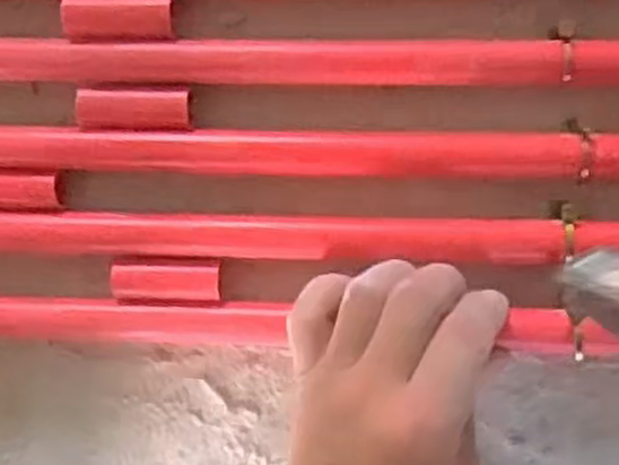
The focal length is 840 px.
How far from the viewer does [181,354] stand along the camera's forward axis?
0.423 m

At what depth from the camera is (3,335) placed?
0.419 m

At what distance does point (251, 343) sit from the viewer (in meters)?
0.418

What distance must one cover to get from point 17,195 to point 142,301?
0.079 m

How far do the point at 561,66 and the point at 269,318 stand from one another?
17.9 centimetres

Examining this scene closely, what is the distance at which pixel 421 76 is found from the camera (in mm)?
386

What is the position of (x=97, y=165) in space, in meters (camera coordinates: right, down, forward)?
(-0.099, -0.031, 0.385)

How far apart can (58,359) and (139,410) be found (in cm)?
4.9

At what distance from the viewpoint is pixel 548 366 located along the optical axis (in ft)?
1.337

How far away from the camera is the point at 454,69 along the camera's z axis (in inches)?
15.11

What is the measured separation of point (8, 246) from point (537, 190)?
0.256m

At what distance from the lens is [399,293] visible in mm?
360

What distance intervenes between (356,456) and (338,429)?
14 millimetres

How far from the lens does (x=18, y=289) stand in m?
0.450

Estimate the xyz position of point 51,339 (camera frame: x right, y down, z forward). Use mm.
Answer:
(-131, 54, 421)

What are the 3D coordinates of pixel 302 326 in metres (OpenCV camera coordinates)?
(-0.004, 0.042, 0.380)

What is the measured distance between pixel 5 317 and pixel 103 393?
0.063m

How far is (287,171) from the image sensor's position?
0.400 metres
